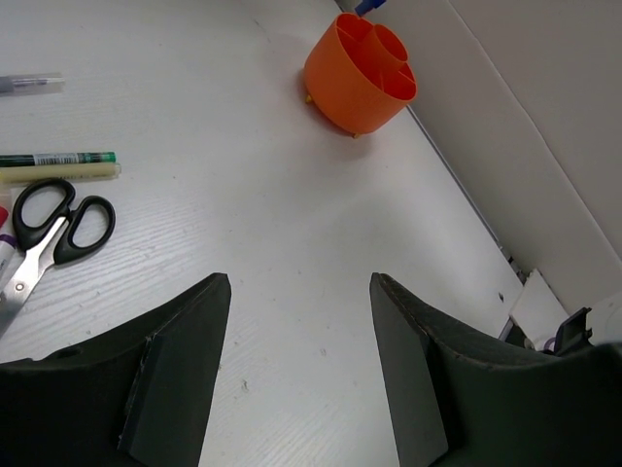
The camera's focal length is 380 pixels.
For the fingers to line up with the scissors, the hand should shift 18.4 cm left.
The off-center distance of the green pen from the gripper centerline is 19.4 cm left.
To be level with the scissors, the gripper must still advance 8.3 cm.
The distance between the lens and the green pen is 29.1 cm.
